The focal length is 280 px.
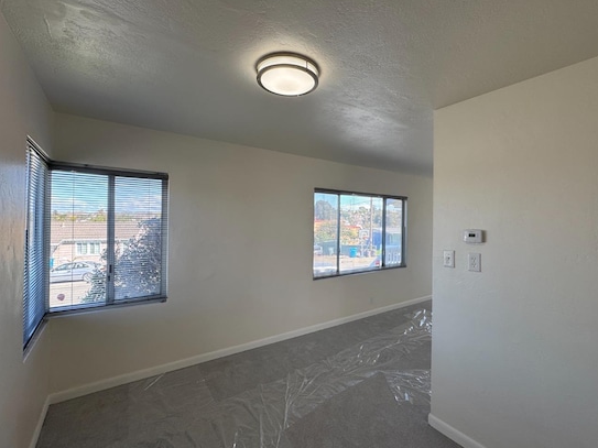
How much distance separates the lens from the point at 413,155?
3672mm

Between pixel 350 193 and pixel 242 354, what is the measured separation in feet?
8.87

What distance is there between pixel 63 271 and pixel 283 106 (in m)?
2.36

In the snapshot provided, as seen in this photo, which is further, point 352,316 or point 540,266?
point 352,316

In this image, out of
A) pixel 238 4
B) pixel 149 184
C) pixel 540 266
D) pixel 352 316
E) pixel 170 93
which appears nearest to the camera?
pixel 238 4

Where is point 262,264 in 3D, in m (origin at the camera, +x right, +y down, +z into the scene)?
(-0.44, 0.51, 3.58)

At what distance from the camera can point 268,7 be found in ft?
3.80

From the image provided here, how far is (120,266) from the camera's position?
2.80 metres

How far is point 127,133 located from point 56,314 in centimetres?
168

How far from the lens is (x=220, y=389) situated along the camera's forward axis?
2.64 metres

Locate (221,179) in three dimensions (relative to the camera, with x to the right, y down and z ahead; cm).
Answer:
(-86, -50, 325)

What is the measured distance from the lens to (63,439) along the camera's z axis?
207 cm

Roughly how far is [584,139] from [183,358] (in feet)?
12.1

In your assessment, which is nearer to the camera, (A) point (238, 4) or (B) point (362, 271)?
(A) point (238, 4)

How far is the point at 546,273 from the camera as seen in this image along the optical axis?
155 centimetres

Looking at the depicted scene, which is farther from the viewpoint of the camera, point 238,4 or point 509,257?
point 509,257

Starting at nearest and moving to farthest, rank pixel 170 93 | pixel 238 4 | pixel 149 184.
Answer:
pixel 238 4 < pixel 170 93 < pixel 149 184

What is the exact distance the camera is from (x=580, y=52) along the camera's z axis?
1.33 m

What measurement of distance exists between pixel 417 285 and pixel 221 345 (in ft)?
12.3

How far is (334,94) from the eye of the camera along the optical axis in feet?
6.35

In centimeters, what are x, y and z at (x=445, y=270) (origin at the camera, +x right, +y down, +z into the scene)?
(110, 34, 205)

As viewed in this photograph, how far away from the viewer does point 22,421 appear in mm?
1767

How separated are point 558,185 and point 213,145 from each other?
3.00m
